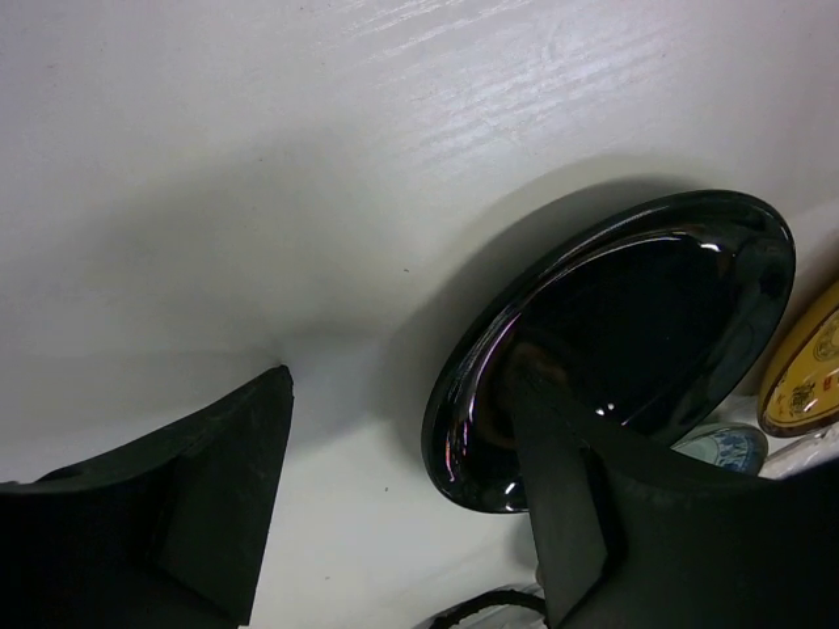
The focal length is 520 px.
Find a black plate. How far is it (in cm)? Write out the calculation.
Position in the image: (650, 311)
Opposite edges: (422, 440), (793, 255)
Span in pixels = √((793 - 422)² + (440 - 255)²) = 415 px
True span ≈ 14.3 cm
Depth = focal length · true span / span in pixels = 520 · 14.3 / 415 = 17.9 cm
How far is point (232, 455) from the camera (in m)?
0.101
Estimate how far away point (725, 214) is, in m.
0.156
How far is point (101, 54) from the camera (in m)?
0.090
